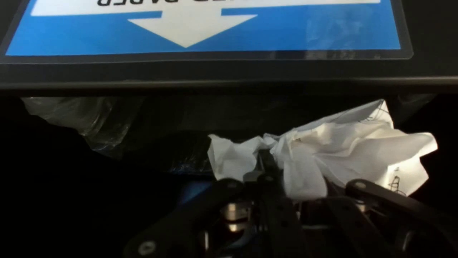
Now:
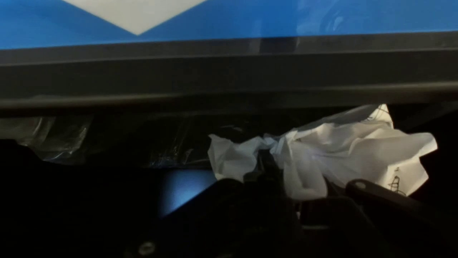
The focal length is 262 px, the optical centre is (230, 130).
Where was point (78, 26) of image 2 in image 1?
[152, 41]
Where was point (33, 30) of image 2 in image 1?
[126, 43]
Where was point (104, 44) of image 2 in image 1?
[167, 52]
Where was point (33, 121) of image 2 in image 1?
[93, 116]
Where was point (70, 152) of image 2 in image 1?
[113, 145]
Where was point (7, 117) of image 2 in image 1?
[101, 95]
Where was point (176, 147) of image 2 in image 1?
[195, 157]
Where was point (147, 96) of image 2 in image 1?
[190, 82]
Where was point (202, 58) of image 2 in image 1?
[224, 61]
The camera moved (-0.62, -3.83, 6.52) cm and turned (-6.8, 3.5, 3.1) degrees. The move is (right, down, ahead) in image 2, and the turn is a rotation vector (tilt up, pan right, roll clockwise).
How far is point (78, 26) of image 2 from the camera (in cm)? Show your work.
Match in image 1: (152, 41)
Lens distortion: small
Without the rotation = (152, 41) rotated by (6.8, -3.5, -3.1) degrees = (124, 8)
Disparity in x = 124 - 78 = 46 px
Pixels from centre = 124 - 230 = -106 px
Depth = (focal length * move right - pixels from centre * move ahead) / disparity = (262 * (-0.62) - (-106) * 6.52) / 46 = (-162.44 - (-691.12)) / 46 = 528.68 / 46 = 11.5 cm
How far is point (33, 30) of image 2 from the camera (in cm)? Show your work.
Match in image 1: (126, 43)
Lens distortion: small
Without the rotation = (126, 43) rotated by (6.8, -3.5, -3.1) degrees = (96, 11)
Disparity in x = 96 - 33 = 63 px
Pixels from centre = 96 - 230 = -134 px
Depth = (focal length * move right - pixels from centre * move ahead) / disparity = (262 * (-0.62) - (-134) * 6.52) / 63 = (-162.44 - (-873.68)) / 63 = 711.24 / 63 = 11.3 cm
